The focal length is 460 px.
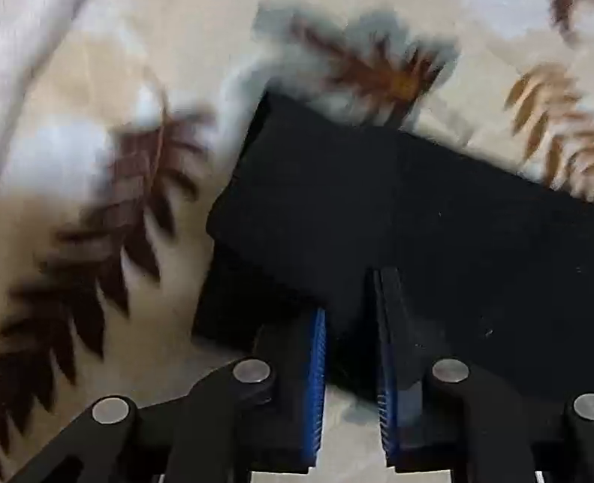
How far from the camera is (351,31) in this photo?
0.278 m

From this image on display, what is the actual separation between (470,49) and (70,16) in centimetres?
27.4

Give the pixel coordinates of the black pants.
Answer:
(491, 241)

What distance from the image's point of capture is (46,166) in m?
0.183

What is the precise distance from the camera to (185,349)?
0.173m

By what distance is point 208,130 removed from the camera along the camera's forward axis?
20.4cm

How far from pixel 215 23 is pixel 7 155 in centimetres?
14.7

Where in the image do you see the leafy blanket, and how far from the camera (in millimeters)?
[87, 136], 200 millimeters

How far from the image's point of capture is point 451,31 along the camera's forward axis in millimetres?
311

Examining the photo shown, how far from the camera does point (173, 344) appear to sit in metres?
0.173

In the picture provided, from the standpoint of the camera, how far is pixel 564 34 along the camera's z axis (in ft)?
1.163

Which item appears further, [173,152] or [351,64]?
[351,64]

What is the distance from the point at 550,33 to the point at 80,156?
0.397 m

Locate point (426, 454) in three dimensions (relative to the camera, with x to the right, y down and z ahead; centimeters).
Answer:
(2.0, 3.6, 7.0)

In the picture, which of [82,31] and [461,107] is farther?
[461,107]

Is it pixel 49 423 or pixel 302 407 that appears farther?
pixel 49 423

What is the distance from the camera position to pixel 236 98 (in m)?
0.216

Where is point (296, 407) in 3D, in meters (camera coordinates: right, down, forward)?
(-0.001, 0.030, 0.079)

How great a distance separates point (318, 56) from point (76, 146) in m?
0.145
